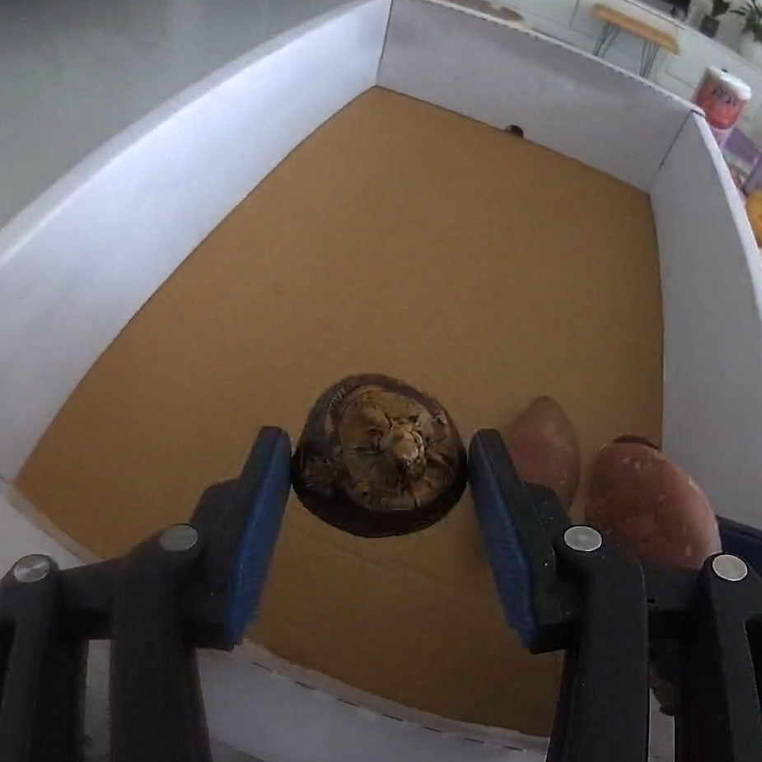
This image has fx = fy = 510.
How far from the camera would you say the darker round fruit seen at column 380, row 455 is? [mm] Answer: 100
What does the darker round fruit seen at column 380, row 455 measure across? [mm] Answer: 37
